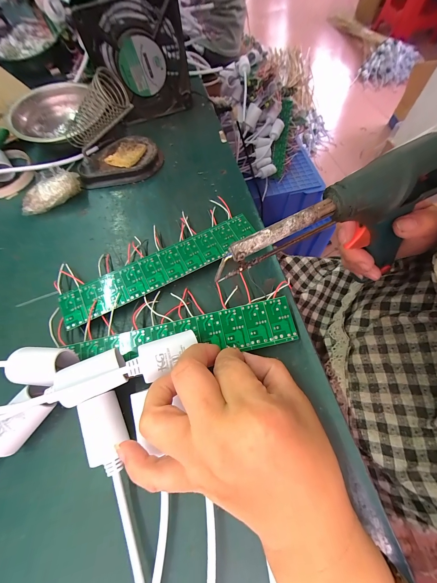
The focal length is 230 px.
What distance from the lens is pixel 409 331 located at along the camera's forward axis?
227mm

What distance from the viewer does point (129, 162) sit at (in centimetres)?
29.7

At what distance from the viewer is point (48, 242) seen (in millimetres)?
263

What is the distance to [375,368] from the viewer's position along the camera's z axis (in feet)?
0.773

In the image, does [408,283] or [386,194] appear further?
[408,283]

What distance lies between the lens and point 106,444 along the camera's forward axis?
0.511 feet

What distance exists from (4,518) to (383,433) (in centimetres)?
31.1

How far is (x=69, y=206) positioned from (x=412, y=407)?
436 mm

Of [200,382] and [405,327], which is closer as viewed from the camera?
[200,382]

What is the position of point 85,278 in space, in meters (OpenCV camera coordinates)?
(-0.143, -0.014, 0.249)

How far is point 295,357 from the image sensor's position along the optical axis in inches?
7.81

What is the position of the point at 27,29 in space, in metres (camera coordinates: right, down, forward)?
(-0.357, -0.490, 0.434)

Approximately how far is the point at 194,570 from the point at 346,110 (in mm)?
2604

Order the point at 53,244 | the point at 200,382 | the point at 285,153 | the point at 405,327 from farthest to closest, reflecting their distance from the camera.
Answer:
the point at 285,153, the point at 53,244, the point at 405,327, the point at 200,382

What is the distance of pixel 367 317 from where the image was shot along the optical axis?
10.30 inches

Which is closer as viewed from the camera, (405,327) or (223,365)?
(223,365)

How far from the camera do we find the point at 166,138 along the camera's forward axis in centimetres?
33.7

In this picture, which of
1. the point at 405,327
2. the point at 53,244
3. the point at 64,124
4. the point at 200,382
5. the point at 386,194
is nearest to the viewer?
the point at 200,382

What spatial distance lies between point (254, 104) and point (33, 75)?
0.495 metres

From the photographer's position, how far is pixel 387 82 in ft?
6.264

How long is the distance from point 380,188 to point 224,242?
133 mm

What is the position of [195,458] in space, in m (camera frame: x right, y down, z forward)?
(-0.012, 0.088, 0.122)

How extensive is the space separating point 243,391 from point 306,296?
21.3cm
